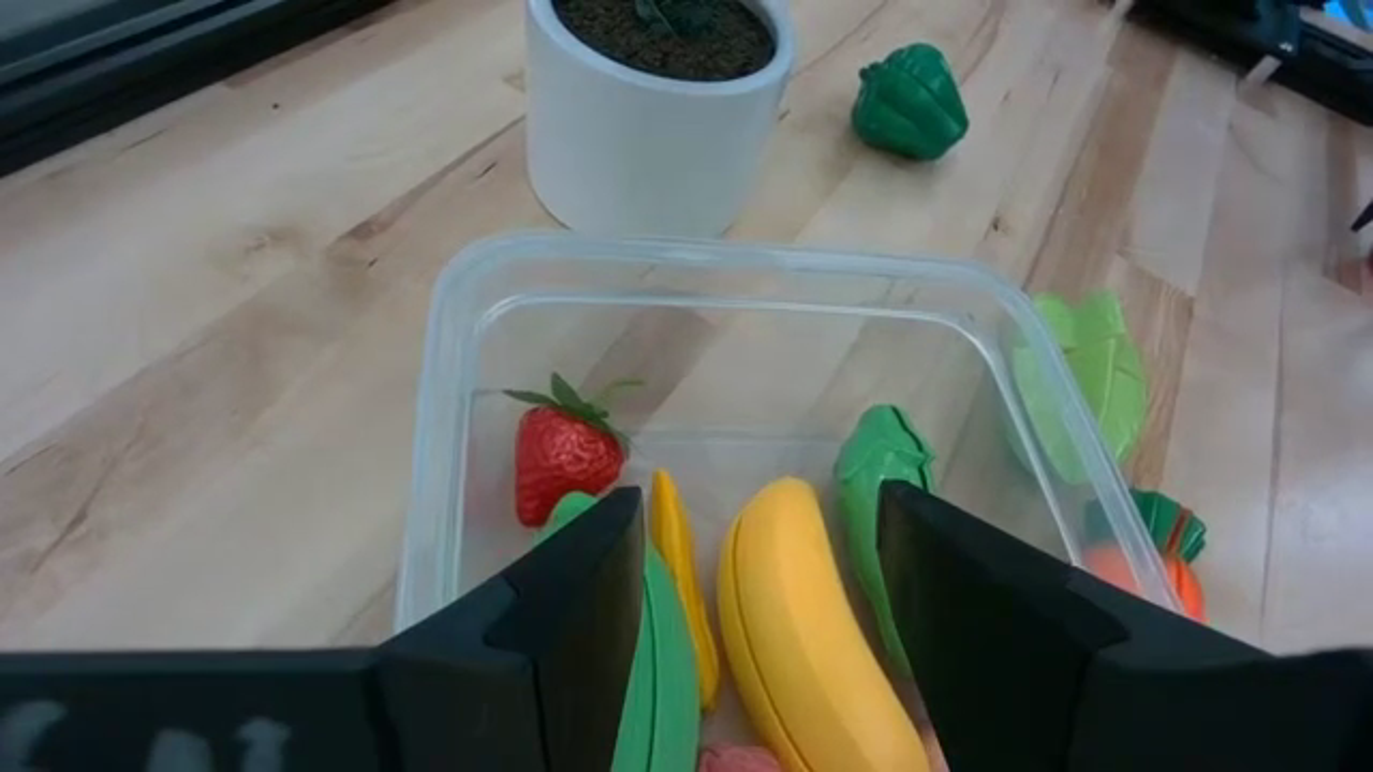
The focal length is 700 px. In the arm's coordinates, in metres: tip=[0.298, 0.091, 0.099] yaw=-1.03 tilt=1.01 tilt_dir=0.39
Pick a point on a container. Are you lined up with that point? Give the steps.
Container: pixel (462, 363)
Spot straight below the gripper: (673, 637)
Gap right in the image ≈ -0.056 m
Gap up in the image ≈ 0.047 m
Image right, in the arm's axes = (cos(yaw), sin(yaw)) = (cos(-1.03), sin(-1.03)) = (0.515, -0.857)
Image up, in the arm's axes = (-sin(yaw), cos(yaw)) = (0.857, 0.515)
Move = gap right × image right + gap up × image up = -0.056 × (0.515, -0.857) + 0.047 × (0.857, 0.515) = (0.011, 0.072) m
New position = tip + move = (0.298, 0.091) + (0.011, 0.072) = (0.309, 0.163) m
Distance to move = √(0.011² + 0.072²) = 0.073 m
Lined up (within 0.02 m)? 0.073 ≥ 0.02, so no
